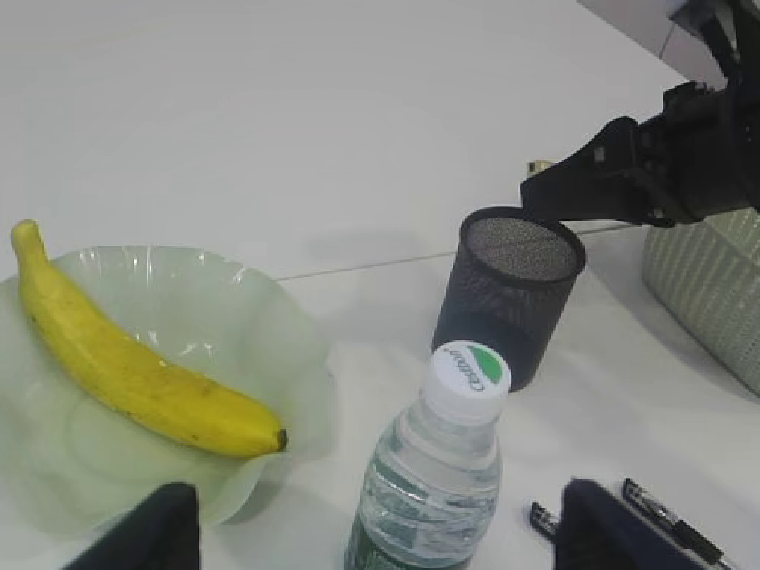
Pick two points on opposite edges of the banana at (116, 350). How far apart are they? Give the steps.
True span ≈ 17.4 cm
Edges: (18, 273), (247, 455)
Apparent span = √((247 - 18)² + (455 - 273)²) = 293 px
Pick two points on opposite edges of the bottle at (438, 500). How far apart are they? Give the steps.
True span ≈ 5.7 cm
Edges: (366, 471), (489, 522)
Apparent span = √((489 - 366)² + (522 - 471)²) = 133 px
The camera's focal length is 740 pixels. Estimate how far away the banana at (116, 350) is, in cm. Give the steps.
Distance from the camera = focal length · true span / apparent span = 740 · 17.4 / 293 = 43.9 cm
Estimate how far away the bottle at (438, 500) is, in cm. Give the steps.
Distance from the camera = focal length · true span / apparent span = 740 · 5.7 / 133 = 31.7 cm
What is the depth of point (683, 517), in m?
0.469
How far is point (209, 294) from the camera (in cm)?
49.8
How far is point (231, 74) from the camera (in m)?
0.813
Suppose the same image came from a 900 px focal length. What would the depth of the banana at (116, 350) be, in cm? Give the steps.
Distance from the camera = focal length · true span / apparent span = 900 · 17.4 / 293 = 53.4 cm
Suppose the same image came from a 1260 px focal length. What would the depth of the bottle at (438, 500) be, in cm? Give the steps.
Distance from the camera = focal length · true span / apparent span = 1260 · 5.7 / 133 = 54.0 cm
